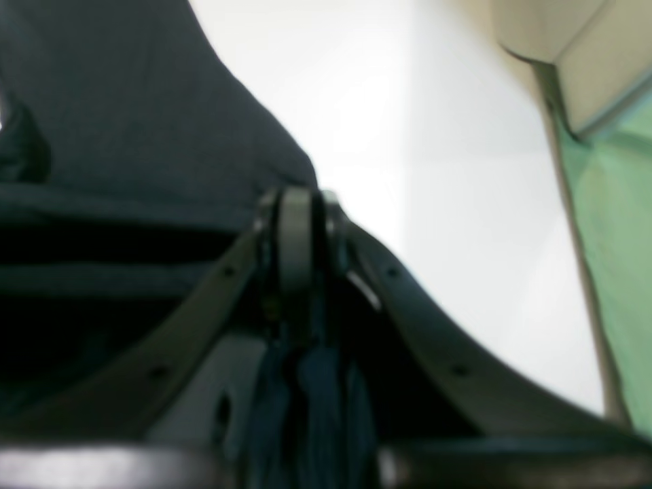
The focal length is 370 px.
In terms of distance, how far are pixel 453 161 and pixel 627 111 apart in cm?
13.8

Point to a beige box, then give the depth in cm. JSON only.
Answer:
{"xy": [598, 56], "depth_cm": 32.2}

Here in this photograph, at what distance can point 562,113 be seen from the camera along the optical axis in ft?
1.145

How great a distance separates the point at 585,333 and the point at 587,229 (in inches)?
3.33

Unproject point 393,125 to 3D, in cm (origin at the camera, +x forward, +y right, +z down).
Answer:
(31.3, 5.6, -9.9)

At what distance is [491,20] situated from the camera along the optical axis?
411mm

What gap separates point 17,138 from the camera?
0.207m

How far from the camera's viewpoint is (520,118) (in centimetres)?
34.7

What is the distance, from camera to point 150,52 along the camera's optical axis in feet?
0.850

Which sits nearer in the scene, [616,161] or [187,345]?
[187,345]

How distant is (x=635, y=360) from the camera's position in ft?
0.843

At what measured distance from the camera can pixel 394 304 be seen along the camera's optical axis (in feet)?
0.242

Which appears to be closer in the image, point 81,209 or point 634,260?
point 81,209

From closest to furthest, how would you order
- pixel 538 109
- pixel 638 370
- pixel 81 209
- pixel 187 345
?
pixel 187 345 → pixel 81 209 → pixel 638 370 → pixel 538 109

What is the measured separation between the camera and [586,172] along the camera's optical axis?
32.2 centimetres

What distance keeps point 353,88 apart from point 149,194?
197 mm

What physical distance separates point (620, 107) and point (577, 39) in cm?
9.4

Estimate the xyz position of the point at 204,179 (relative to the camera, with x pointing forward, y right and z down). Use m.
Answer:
(0.225, -0.075, -0.040)
